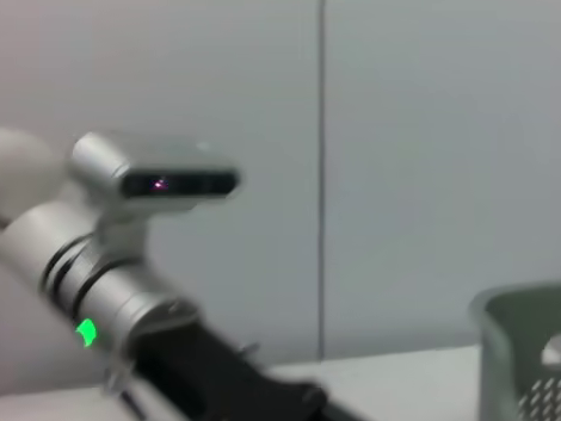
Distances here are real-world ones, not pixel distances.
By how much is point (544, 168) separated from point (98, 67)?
467 millimetres

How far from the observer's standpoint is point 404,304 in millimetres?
796

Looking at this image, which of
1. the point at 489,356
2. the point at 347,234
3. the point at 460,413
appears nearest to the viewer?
the point at 489,356

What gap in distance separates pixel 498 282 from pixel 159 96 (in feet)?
1.387

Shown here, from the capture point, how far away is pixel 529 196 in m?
0.777

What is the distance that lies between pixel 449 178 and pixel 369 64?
0.151m

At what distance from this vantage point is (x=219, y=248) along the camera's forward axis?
747mm

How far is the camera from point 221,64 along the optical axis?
0.685m

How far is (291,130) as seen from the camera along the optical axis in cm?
71.5

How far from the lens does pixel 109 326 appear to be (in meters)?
0.451

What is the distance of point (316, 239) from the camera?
0.757 metres

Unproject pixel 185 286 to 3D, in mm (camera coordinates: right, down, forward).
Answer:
(-98, 79, 756)

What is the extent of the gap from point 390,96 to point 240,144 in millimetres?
157

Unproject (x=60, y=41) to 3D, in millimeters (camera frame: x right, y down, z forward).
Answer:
(-194, -150, 662)

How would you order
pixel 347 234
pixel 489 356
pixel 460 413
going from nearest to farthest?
pixel 489 356 → pixel 460 413 → pixel 347 234

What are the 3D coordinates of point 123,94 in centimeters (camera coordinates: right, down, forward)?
(-14.4, -10.7, 68.4)

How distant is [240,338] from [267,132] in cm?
22.6

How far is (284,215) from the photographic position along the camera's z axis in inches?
29.28

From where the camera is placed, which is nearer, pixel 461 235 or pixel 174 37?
pixel 174 37

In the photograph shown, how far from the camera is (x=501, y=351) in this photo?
0.394m

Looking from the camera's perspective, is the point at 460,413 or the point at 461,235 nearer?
the point at 460,413

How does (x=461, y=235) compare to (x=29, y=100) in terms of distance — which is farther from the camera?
(x=461, y=235)

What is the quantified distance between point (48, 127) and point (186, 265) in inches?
7.38
